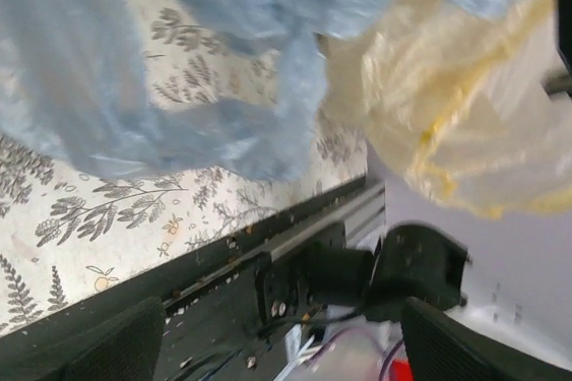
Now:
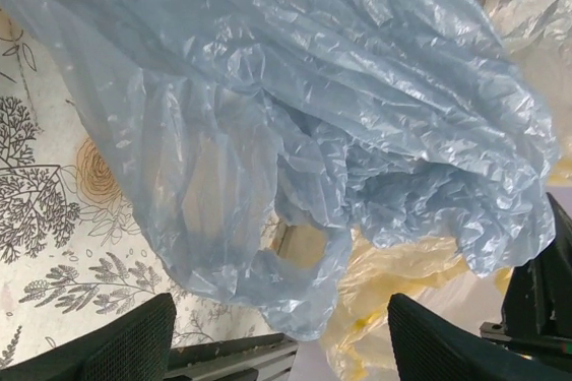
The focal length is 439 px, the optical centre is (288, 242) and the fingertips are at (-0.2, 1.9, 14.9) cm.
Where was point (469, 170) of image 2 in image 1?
out of view
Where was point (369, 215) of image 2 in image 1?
[306, 2]
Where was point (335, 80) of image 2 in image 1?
out of view
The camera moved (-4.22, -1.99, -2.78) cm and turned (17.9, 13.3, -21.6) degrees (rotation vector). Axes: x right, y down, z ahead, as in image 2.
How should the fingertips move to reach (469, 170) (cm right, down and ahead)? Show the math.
Match in image 1: out of view, so can't triangulate
Depth by eye ≈ 18.2 cm
Right of the camera = (x − centre x) × depth / focal length = (469 − 288) × 18.2 / 439 = 7.5 cm
Down from the camera = (y − centre y) × depth / focal length = (170 − 242) × 18.2 / 439 = -3.0 cm
From the fingertips = (right, down, depth) − fingertips = (7.5, -3.0, 18.2) − (-0.2, 1.9, 14.9) = (7.7, -4.9, 3.3) cm
Between the fingers? no
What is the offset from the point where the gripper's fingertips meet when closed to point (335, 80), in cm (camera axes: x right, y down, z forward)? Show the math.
Match in image 1: out of view, so can't triangulate
Depth by eye ≈ 15.1 cm
Right of the camera = (x − centre x) × depth / focal length = (335 − 288) × 15.1 / 439 = 1.6 cm
Down from the camera = (y − centre y) × depth / focal length = (80 − 242) × 15.1 / 439 = -5.6 cm
From the fingertips = (right, down, depth) − fingertips = (1.6, -5.6, 15.1) − (-0.2, 1.9, 14.9) = (1.8, -7.5, 0.2) cm
Between the fingers? no
